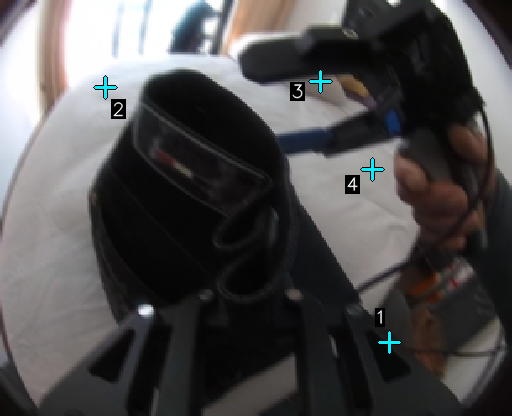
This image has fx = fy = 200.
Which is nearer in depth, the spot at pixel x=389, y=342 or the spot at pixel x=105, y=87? spot at pixel x=389, y=342
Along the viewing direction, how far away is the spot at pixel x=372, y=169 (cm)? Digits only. 59.4
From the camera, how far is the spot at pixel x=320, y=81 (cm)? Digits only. 96.2
